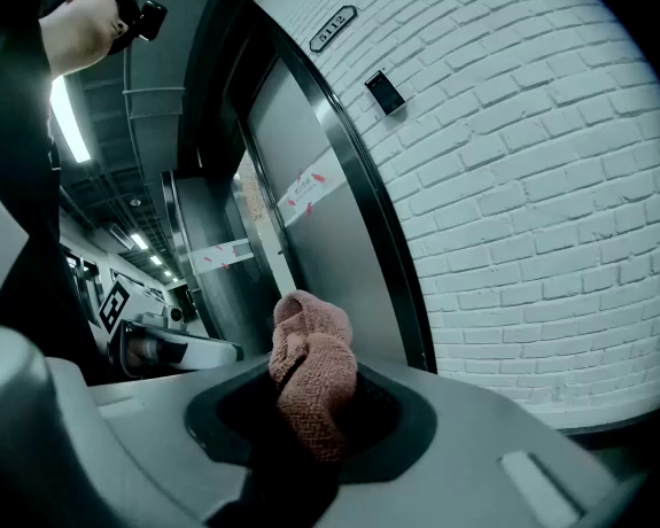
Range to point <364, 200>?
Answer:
approx. 54.6 centimeters
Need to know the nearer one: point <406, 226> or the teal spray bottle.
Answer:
teal spray bottle not visible
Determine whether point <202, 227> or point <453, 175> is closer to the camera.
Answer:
point <453, 175>
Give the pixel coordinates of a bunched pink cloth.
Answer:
<313, 381>
